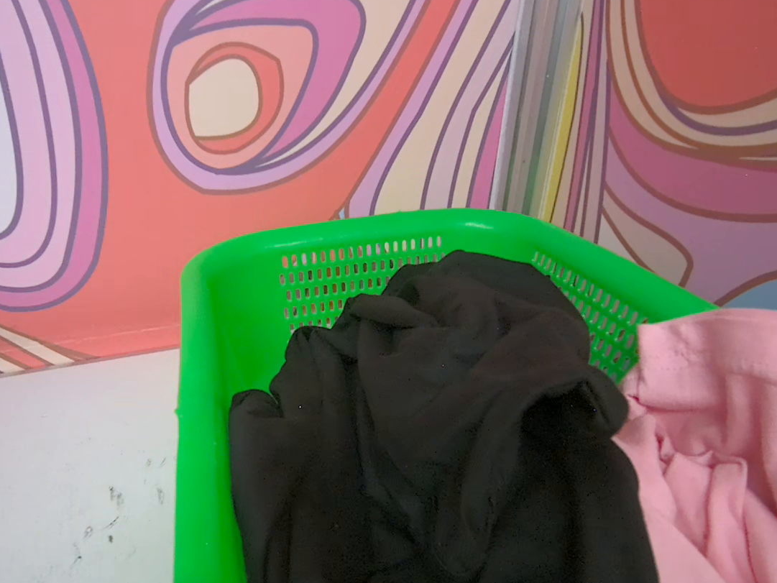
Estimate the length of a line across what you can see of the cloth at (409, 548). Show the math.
True size ≈ 12.2 cm
Opposite edges: (248, 576), (639, 509)
Size in the image = √((639 − 248)² + (576 − 509)²) = 397 px
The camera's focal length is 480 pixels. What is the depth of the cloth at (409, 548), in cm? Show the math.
Depth = focal length × true size ÷ size in the image = 480 × 12.2 ÷ 397 = 14.8 cm
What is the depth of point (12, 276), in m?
0.400
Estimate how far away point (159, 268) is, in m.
0.428
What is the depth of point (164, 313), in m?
0.446
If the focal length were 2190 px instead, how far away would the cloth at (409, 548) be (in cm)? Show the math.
Depth = focal length × true size ÷ size in the image = 2190 × 12.2 ÷ 397 = 67.3 cm
